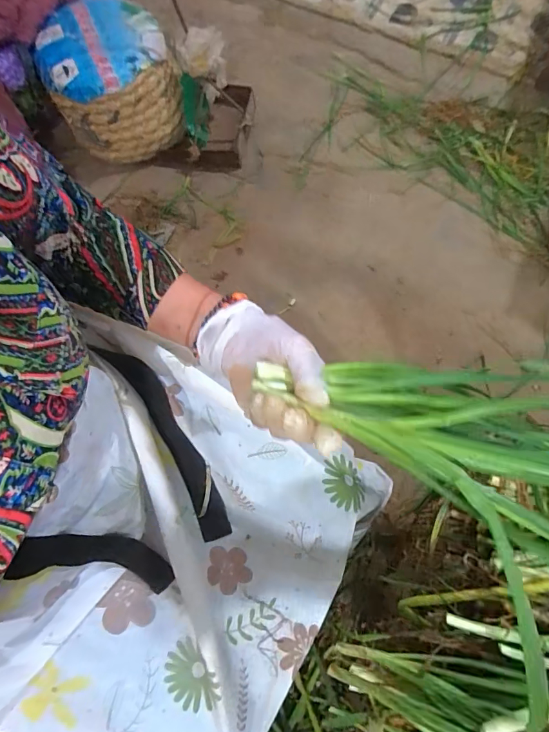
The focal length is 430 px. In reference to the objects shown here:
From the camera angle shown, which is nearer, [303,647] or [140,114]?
[303,647]

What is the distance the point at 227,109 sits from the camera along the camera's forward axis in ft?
3.917

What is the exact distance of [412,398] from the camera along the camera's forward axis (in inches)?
12.08

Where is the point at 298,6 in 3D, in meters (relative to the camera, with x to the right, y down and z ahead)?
(0.081, -1.205, 1.428)

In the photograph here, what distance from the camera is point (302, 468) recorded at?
45.6 cm

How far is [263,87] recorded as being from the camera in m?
1.337

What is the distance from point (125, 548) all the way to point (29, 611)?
0.095m

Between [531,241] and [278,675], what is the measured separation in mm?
1107

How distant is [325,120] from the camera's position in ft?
4.232

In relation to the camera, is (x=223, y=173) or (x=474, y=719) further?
(x=223, y=173)

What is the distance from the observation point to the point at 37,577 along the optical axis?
339 mm

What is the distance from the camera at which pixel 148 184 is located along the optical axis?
1.143m

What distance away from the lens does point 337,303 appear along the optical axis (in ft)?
3.538

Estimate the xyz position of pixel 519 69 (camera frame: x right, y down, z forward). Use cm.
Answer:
(72.3, -87.8, 127.7)

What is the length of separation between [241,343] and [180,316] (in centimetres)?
6.5

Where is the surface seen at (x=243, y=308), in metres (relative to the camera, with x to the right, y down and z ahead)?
(-0.024, -0.046, 0.343)

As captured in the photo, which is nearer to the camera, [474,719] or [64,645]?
[474,719]

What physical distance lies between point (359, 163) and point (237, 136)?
34.6cm

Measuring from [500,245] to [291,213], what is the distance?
534mm

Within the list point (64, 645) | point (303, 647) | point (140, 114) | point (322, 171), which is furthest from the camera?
point (322, 171)

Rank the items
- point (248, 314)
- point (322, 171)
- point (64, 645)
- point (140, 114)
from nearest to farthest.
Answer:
point (248, 314) < point (64, 645) < point (140, 114) < point (322, 171)

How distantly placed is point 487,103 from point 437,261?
59.5 cm

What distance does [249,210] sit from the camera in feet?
3.793
